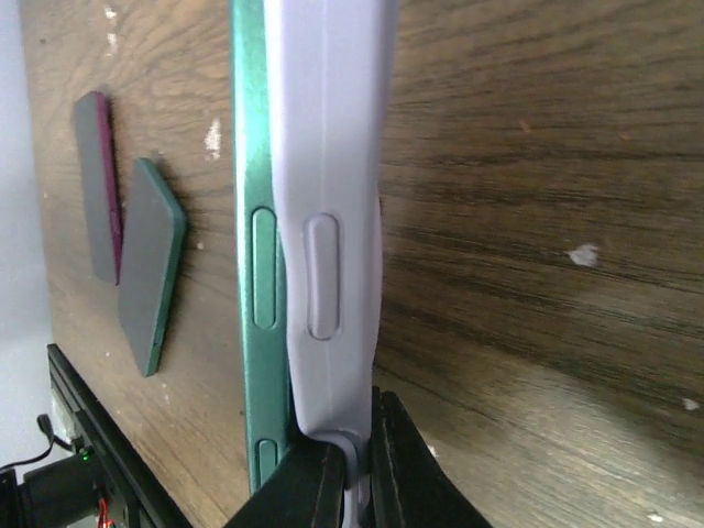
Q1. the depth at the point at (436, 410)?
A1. Roughly 5.1 inches

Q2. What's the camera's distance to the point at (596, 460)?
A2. Roughly 3.9 inches

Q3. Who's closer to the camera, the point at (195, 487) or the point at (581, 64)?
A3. The point at (581, 64)

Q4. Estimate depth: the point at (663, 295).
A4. Roughly 3.4 inches

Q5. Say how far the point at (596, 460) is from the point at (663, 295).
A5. Roughly 1.6 inches

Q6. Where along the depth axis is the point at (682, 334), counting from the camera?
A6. Roughly 3.3 inches

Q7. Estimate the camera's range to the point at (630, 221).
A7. Roughly 3.5 inches

